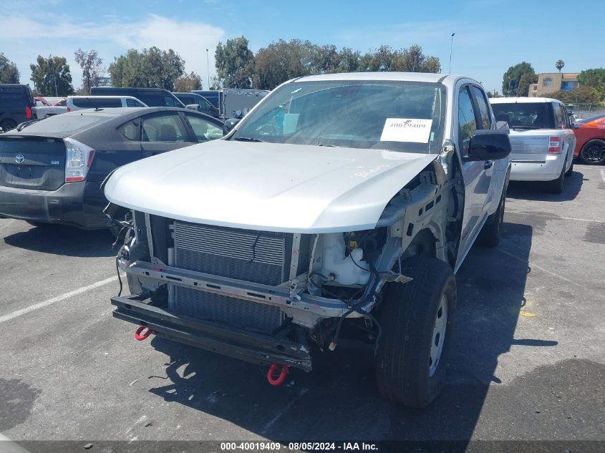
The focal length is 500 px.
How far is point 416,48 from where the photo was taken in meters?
51.9

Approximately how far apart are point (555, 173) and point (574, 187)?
203 centimetres

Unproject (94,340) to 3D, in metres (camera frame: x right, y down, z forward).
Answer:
(-1.64, 0.89, 3.95)

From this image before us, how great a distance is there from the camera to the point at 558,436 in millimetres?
2861

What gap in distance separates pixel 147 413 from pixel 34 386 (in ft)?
2.93

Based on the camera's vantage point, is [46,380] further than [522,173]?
No

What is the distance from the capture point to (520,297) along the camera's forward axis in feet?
16.2

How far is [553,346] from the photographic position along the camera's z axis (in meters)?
3.90

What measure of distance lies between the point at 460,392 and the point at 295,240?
162 cm

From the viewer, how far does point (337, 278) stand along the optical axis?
2691 mm

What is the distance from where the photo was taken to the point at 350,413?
10.0ft

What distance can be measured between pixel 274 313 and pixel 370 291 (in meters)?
0.58

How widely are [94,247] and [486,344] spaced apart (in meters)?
4.70

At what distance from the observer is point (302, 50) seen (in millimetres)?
53031

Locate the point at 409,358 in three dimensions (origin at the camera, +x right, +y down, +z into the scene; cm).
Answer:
(59, 73, 277)

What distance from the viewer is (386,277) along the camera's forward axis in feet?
8.64

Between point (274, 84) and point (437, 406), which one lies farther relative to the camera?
point (274, 84)

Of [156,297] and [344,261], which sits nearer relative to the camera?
[344,261]

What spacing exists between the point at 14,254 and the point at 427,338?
524cm

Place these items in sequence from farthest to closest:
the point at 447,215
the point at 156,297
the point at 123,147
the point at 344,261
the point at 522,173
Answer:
1. the point at 522,173
2. the point at 123,147
3. the point at 447,215
4. the point at 156,297
5. the point at 344,261

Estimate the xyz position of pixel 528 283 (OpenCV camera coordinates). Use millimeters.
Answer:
(2386, 604, 5312)

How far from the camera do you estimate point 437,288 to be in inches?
114

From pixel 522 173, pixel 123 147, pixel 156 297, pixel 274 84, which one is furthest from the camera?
pixel 274 84
